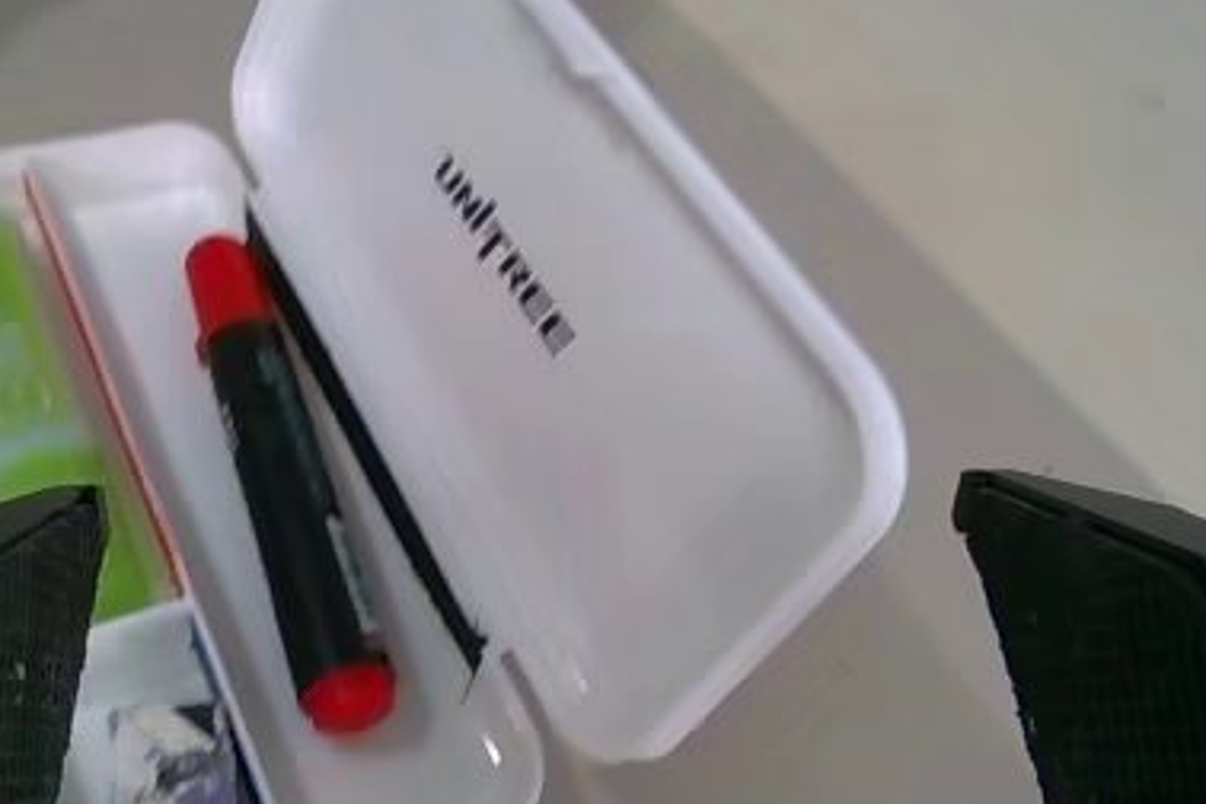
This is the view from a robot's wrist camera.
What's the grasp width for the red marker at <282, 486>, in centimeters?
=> I'd estimate 1.7 centimeters.
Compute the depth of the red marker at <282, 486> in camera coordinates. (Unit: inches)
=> Estimated at 9.7 inches.
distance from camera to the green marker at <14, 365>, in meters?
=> Somewhere near 0.262 meters.
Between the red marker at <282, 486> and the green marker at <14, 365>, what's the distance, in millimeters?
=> approx 64 millimeters
